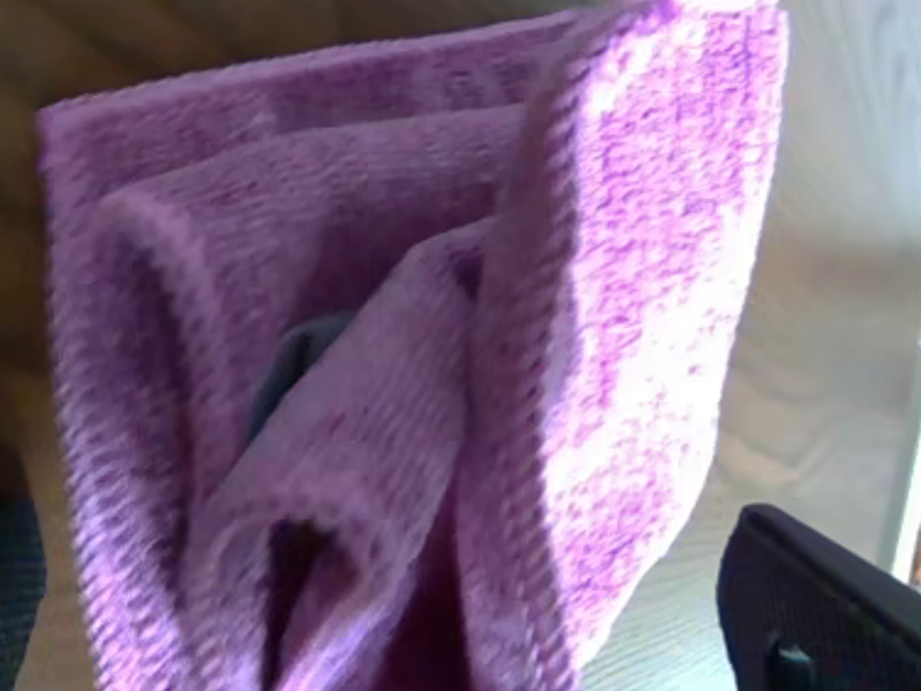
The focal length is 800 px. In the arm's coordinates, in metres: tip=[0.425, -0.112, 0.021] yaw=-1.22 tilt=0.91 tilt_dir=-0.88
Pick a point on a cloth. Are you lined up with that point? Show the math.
Cloth: pixel (424, 229)
Where the gripper would land, going straight down: (366, 537)
Gap right in the picture ≈ 0.020 m
Gap up in the picture ≈ 0.034 m
Picture right, in the arm's axes = (cos(yaw), sin(yaw)) = (cos(-1.22), sin(-1.22)) = (0.344, -0.939)
Picture up, in the arm's axes = (-sin(yaw), cos(yaw)) = (0.939, 0.344)
Move = gap right · picture right + gap up · picture up = 0.020 · (0.344, -0.939) + 0.034 · (0.939, 0.344) = (0.039, -0.007) m
Target = tip + move = (0.425, -0.112) + (0.039, -0.007) = (0.464, -0.119) m
Length of the move = √(0.039² + (-0.007)²) = 0.040 m
Lined up (within 0.02 m)? 0.040 ≥ 0.02, so no
